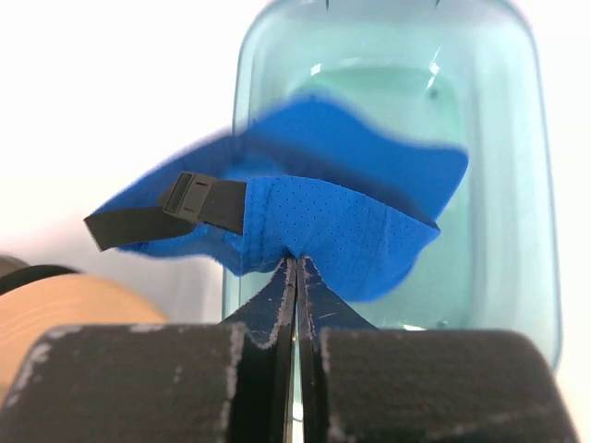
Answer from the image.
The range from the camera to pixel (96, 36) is 42.2 centimetres.
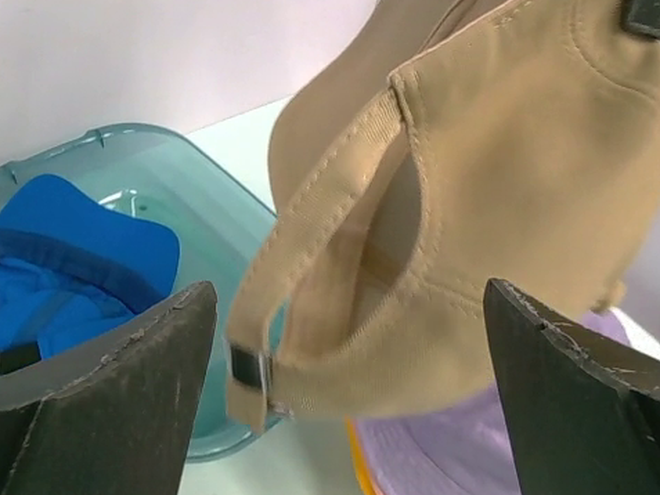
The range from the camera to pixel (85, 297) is 48.4 centimetres.
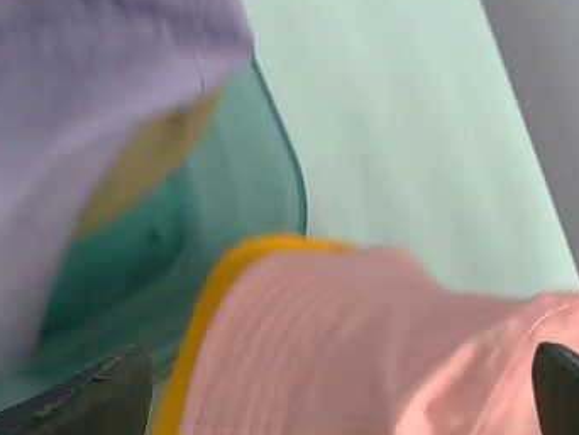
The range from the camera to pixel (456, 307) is 24.1 centimetres.
